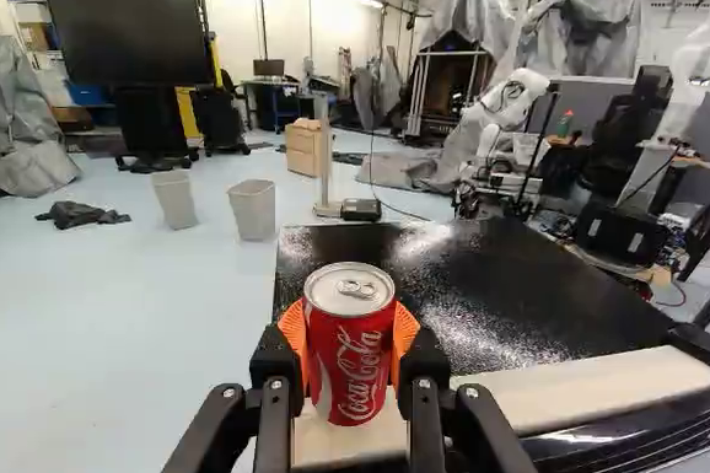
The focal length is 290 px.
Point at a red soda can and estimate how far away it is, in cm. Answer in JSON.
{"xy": [351, 363], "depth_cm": 18.5}
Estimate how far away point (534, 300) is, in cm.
36.9
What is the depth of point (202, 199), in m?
2.859
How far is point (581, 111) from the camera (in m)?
2.782
